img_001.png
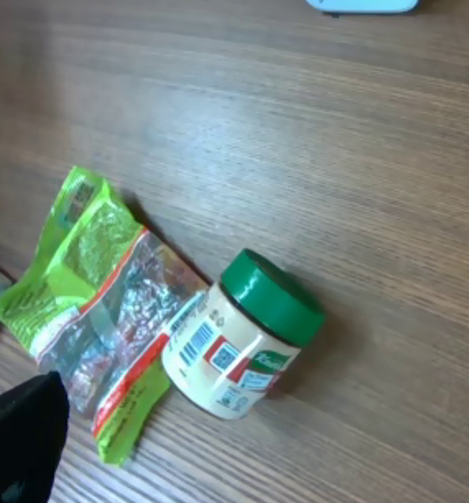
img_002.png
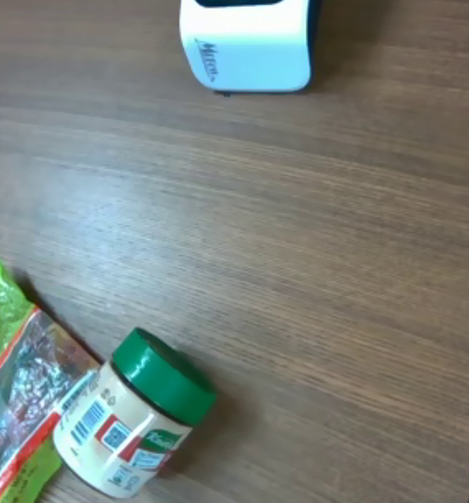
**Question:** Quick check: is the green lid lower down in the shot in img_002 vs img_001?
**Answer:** yes

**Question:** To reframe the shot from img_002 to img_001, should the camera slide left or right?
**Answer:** left

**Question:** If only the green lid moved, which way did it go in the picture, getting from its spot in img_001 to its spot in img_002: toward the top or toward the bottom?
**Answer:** toward the bottom

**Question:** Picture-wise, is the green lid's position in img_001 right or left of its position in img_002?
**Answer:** right

